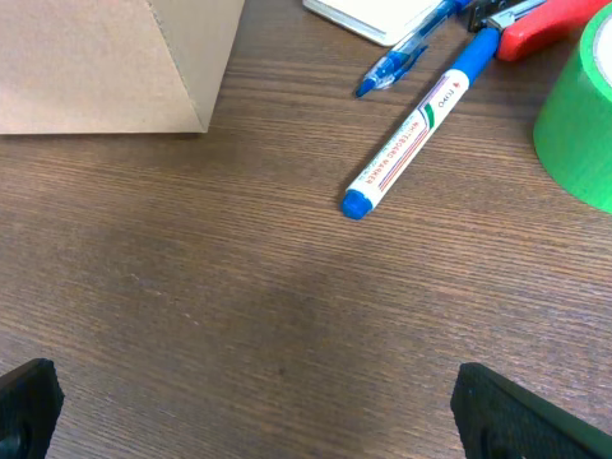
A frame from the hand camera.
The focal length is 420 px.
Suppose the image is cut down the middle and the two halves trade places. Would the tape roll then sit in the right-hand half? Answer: no
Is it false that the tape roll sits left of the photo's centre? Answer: yes
